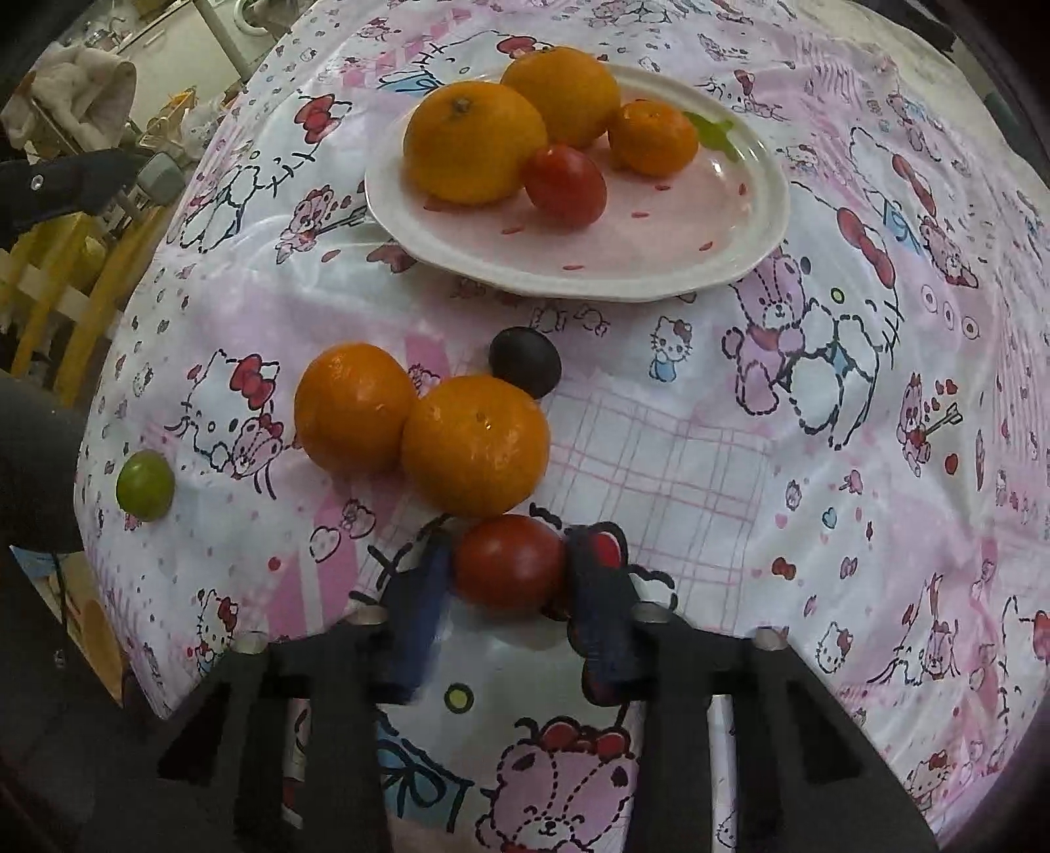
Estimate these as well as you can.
Question: In this image, which is closer: the white plate at pixel (754, 217) or the red tomato at pixel (508, 560)?
Answer: The red tomato.

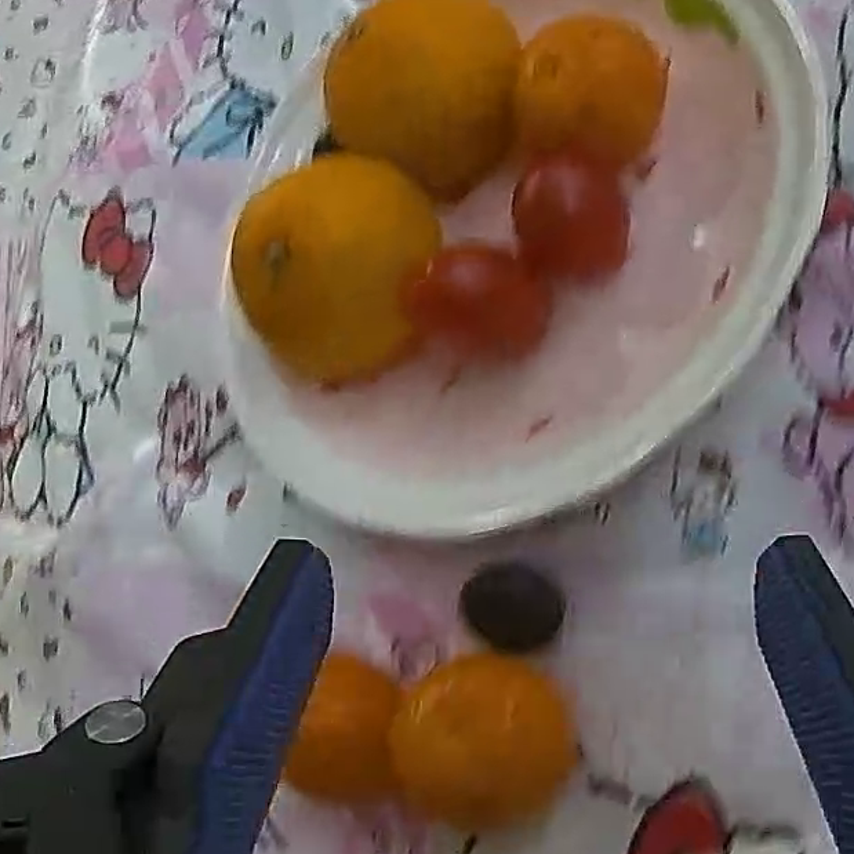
Question: In this image, which is closer: the white plate at pixel (758, 305) or the smaller mandarin at pixel (592, 84)?
Answer: The white plate.

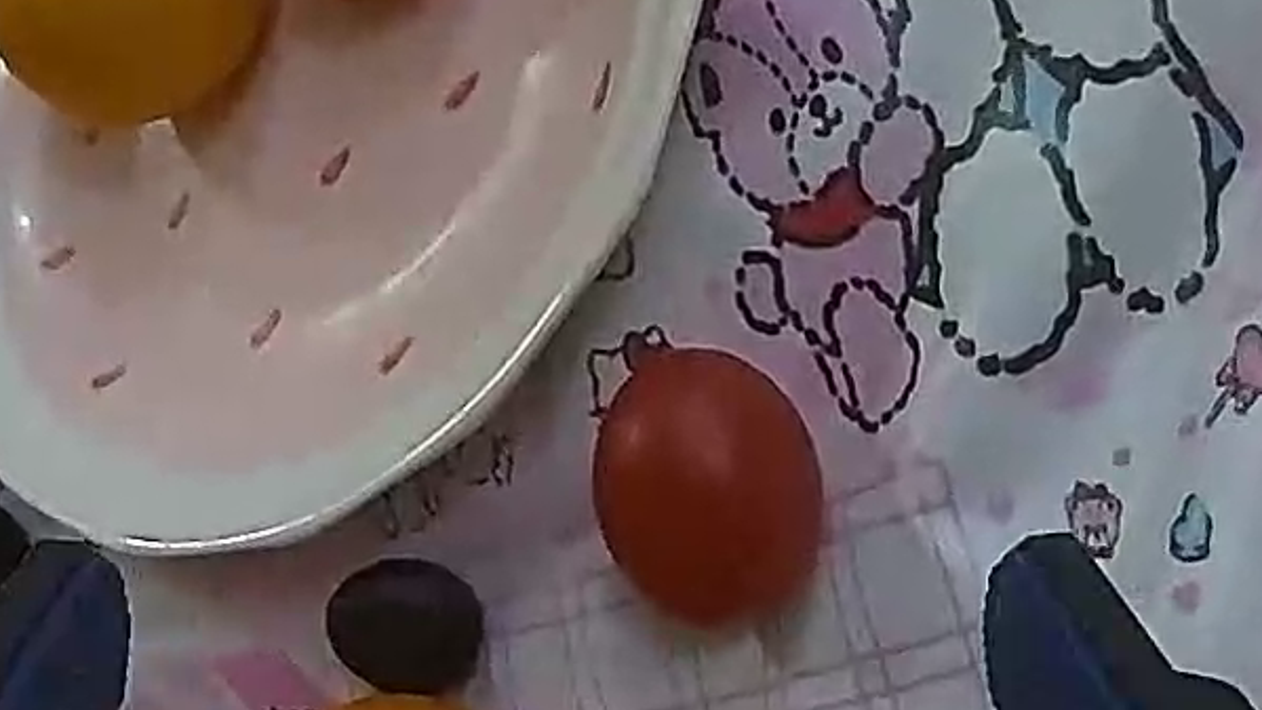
Question: In this image, which is closer: the red tomato at pixel (708, 479) or the pink strawberry plate at pixel (395, 285)?
Answer: The red tomato.

